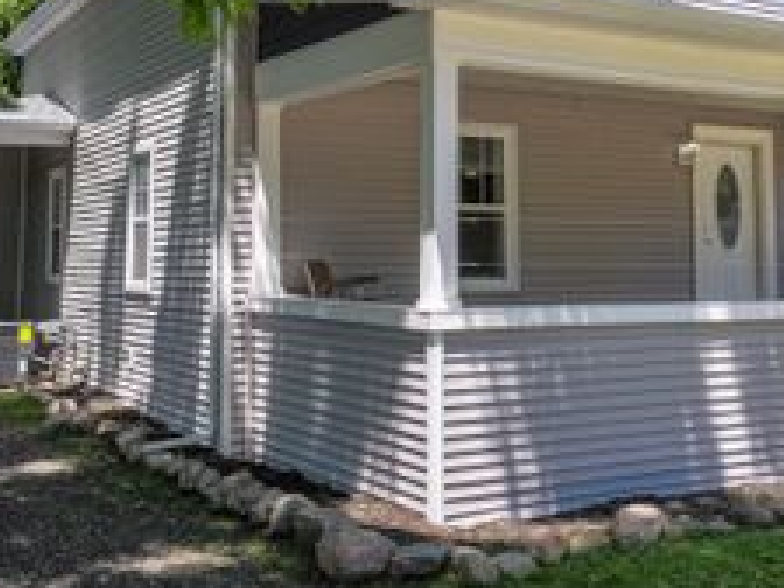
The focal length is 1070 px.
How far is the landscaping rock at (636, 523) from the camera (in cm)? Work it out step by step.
Edge pixels: (611, 523), (669, 523)
Actual span ≈ 33.5 cm
Span in pixels = 669 − 611 = 58 px
Distance from the camera = focal length × actual span / span in pixels = 1070 × 33.5 / 58 = 618.0 cm
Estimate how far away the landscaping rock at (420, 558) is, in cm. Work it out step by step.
Edge pixels: (390, 562), (451, 557)
Actual span ≈ 31.9 cm
Span in pixels = √((451 − 390)² + (562 − 557)²) = 61 px
Distance from the camera = focal length × actual span / span in pixels = 1070 × 31.9 / 61 = 559.6 cm
